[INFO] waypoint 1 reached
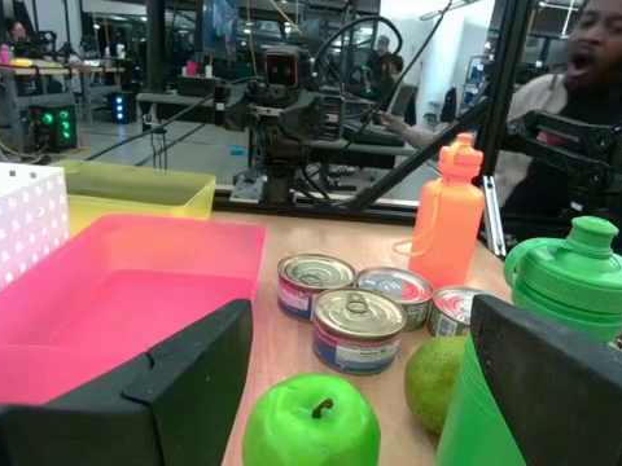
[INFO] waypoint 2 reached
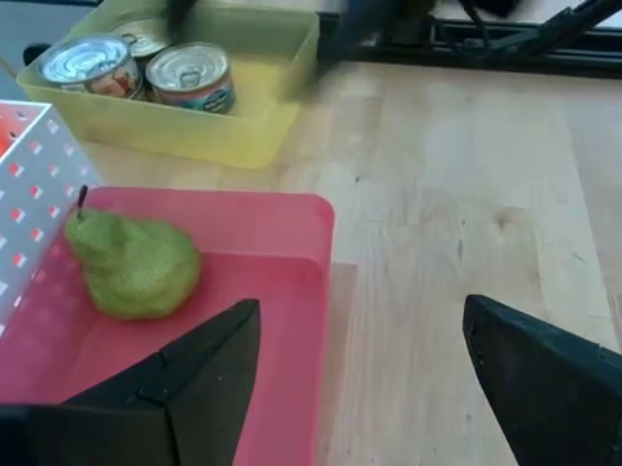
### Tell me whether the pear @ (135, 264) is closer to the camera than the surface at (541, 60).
Yes.

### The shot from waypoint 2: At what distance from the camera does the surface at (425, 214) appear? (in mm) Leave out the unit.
358

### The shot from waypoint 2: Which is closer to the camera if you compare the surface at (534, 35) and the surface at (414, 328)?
surface at (414, 328)

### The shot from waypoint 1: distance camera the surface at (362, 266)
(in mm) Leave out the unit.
579

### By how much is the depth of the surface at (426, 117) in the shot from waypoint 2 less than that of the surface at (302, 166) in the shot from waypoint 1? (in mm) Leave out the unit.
308

